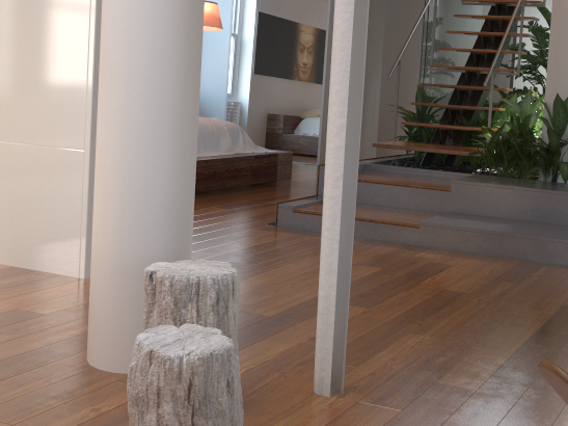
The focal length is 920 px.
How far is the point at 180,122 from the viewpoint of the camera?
118 inches

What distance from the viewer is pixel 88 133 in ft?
14.1

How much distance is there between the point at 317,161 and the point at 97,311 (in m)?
7.78

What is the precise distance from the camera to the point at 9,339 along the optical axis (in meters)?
3.39

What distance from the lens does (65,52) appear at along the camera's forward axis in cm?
431

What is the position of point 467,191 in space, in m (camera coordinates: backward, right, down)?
(-6.12, 1.24, -0.14)

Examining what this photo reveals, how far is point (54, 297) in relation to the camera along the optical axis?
401 centimetres

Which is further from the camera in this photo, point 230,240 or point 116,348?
point 230,240

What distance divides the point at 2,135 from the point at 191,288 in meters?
2.28

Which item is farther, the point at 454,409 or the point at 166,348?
the point at 454,409

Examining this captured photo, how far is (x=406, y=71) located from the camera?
1160 cm

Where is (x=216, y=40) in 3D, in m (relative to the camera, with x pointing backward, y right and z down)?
(-11.40, -0.83, -2.14)

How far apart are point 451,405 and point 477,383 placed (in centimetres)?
26

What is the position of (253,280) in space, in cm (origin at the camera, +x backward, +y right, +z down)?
(-452, -14, 32)

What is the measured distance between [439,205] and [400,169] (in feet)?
2.57

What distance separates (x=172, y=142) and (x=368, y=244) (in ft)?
9.29

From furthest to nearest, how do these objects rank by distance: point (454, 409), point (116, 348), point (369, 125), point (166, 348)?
point (369, 125), point (116, 348), point (454, 409), point (166, 348)

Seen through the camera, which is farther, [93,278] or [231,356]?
[93,278]

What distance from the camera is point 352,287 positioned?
4461 mm

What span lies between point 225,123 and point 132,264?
5.57 meters

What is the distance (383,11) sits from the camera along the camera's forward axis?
10.9m

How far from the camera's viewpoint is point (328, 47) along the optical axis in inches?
417

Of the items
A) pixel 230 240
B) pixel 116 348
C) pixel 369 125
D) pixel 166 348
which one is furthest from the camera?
pixel 369 125
